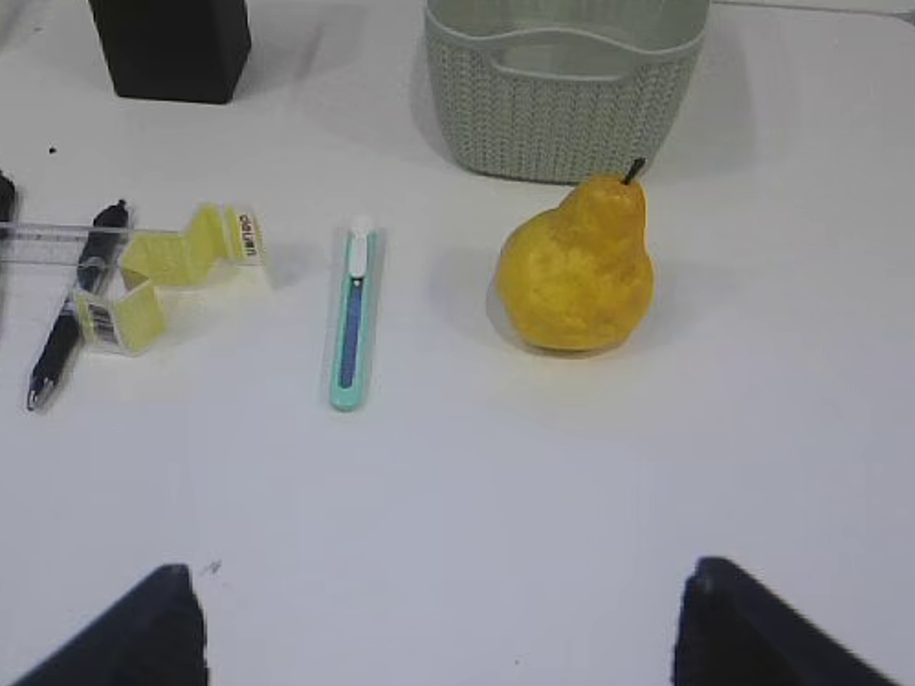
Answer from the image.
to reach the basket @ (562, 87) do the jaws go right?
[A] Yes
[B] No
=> A
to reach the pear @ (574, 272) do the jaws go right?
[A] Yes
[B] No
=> A
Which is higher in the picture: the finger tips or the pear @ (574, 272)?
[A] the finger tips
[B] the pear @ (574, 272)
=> B
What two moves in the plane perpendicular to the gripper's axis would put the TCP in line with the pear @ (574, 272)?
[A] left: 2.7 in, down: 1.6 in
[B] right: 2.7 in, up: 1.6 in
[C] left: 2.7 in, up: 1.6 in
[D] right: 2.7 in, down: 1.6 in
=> D
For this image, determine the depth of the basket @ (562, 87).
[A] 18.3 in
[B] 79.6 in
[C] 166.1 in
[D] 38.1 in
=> A
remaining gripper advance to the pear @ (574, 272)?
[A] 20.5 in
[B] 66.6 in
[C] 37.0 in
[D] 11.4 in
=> D
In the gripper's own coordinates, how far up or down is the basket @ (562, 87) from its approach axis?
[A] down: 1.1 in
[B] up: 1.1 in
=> B
